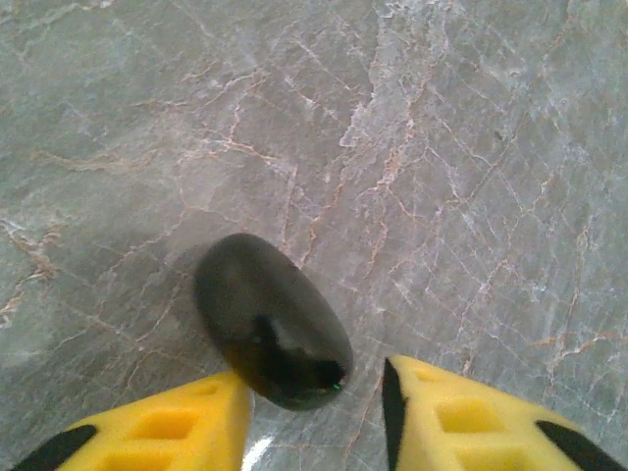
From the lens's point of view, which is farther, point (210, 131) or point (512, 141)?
point (512, 141)

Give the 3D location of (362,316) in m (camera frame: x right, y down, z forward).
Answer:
(0.019, 0.029, 0.141)

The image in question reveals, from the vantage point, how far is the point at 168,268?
0.112 metres

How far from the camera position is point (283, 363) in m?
0.073

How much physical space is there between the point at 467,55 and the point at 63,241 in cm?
17.9

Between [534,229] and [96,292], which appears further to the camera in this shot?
[534,229]

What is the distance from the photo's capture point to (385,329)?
14.5 centimetres

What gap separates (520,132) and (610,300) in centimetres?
11.1

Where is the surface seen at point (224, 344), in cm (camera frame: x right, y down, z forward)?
(-1.7, 2.2, 7.9)

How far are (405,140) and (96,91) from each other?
0.110 m

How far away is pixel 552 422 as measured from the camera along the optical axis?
0.062 m

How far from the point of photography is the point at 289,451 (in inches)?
4.91

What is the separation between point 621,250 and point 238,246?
238 mm

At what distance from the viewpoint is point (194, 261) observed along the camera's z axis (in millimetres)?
116

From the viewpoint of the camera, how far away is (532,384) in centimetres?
18.0

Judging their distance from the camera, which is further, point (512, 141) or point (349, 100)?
point (512, 141)

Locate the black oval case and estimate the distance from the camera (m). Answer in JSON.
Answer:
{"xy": [274, 333], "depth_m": 0.075}

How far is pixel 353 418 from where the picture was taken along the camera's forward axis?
136mm
